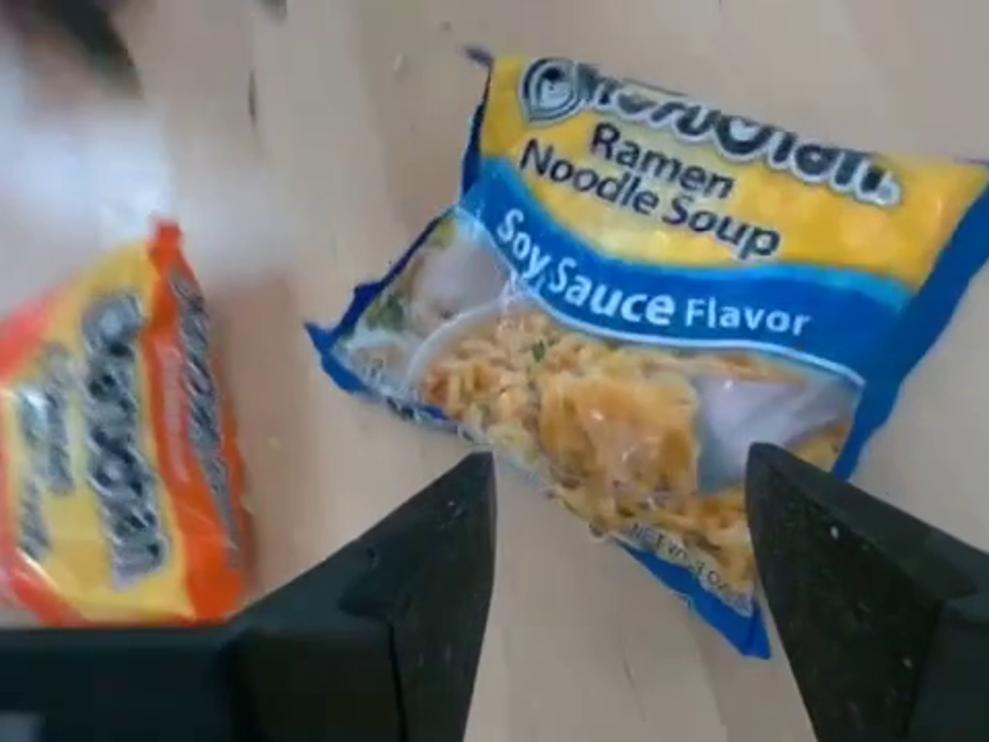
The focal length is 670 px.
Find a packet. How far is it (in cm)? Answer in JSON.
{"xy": [672, 295], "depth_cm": 14.7}
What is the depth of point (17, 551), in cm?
18.7
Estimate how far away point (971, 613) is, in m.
0.06
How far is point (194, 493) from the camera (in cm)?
20.0
